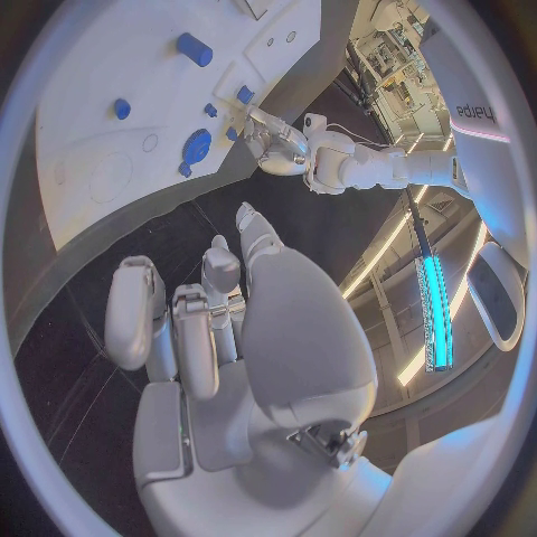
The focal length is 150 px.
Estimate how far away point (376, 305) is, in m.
2.331
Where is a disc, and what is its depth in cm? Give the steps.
Position in the image: (197, 147)
Opposite edges: (185, 164), (207, 131)
Size in pixels = sqrt((207 - 185)^2 + (164 - 131)^2) = 40 px
Physical size: about 6.0 cm
Depth = focal length * physical size / size in pixels = 150 * 6.0 / 40 = 22.5 cm
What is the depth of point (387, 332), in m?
2.094
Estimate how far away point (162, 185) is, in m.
0.230
